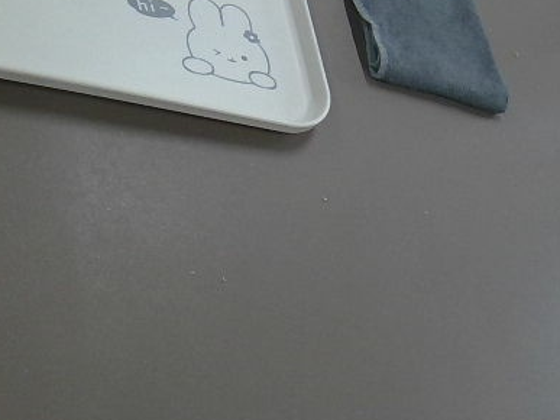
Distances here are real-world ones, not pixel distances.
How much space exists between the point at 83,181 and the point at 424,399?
20.1 cm

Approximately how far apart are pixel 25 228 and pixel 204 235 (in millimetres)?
84

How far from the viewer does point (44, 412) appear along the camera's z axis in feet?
0.816

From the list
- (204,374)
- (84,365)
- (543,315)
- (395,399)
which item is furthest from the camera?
(543,315)

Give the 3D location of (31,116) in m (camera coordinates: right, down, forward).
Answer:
(-0.116, -0.043, 0.315)

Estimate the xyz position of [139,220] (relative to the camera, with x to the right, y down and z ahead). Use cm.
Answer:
(-6.6, 0.5, 31.4)

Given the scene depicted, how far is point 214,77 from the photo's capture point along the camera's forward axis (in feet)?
1.264

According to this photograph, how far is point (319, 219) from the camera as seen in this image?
370 millimetres

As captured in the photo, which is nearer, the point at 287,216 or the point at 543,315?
the point at 287,216

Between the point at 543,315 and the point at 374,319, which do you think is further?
the point at 543,315

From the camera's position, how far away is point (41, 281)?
10.84 inches

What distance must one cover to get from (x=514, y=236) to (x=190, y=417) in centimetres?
26.7

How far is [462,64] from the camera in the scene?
1.650ft

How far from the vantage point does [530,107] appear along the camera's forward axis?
1.780ft

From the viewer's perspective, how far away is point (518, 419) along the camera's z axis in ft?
1.199

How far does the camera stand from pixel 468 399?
0.355 metres

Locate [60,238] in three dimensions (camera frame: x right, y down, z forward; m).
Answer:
(-0.095, 0.012, 0.290)

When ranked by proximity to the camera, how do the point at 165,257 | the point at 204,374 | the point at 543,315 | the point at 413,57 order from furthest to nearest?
the point at 413,57
the point at 543,315
the point at 165,257
the point at 204,374

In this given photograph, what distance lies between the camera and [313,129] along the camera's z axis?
0.406 meters

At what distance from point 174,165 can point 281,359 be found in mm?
111

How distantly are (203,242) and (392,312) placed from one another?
0.366ft

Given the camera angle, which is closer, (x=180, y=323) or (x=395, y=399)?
(x=180, y=323)

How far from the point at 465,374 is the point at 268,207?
0.140 metres
